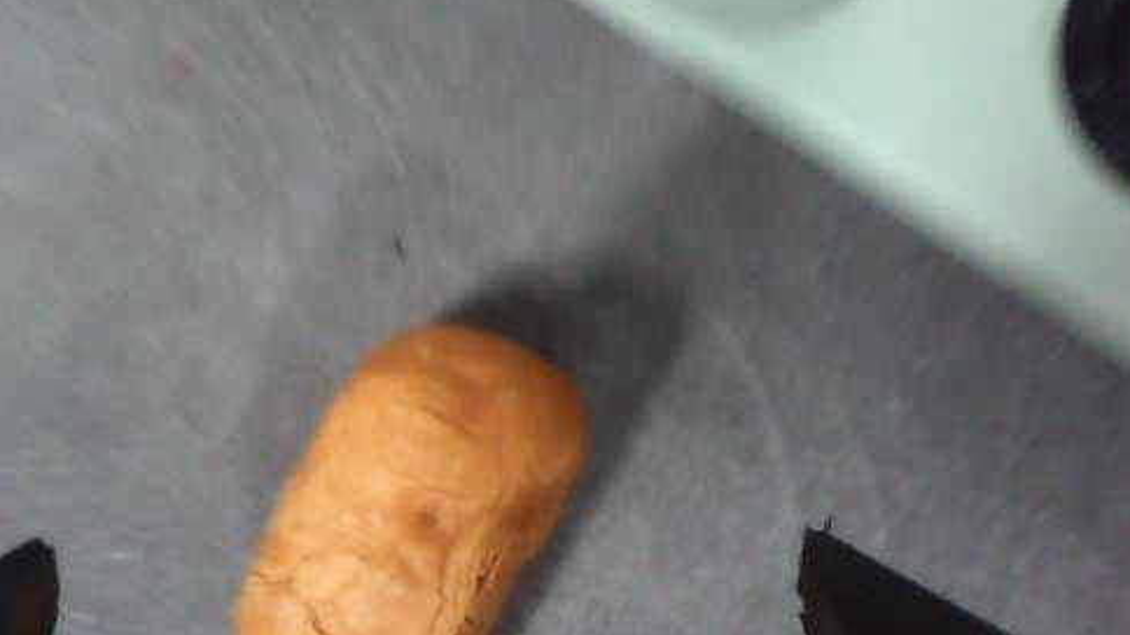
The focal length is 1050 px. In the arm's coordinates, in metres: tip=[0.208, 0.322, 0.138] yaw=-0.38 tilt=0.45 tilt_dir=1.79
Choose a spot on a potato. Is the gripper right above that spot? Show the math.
Potato: pixel (409, 568)
Going straight down, the gripper lands at: (528, 484)
Error right in the image ≈ -0.021 m
Error up in the image ≈ -0.016 m
Image right, in the arm's axes = (cos(yaw), sin(yaw)) = (cos(-0.38), sin(-0.38)) = (0.929, -0.371)
Image up, in the arm's axes = (-sin(yaw), cos(yaw)) = (0.371, 0.929)
Move = error right * image right + error up * image up = -0.021 * (0.929, -0.371) + (-0.016) * (0.371, 0.929) = (-0.025, -0.007) m
Goal = tip + move = (0.208, 0.322) + (-0.025, -0.007) = (0.183, 0.315) m
Length of the move = sqrt((-0.025)^2 + (-0.007)^2) = 0.026 m
Lined up (within 0.02 m)? 0.026 >= 0.02, so no
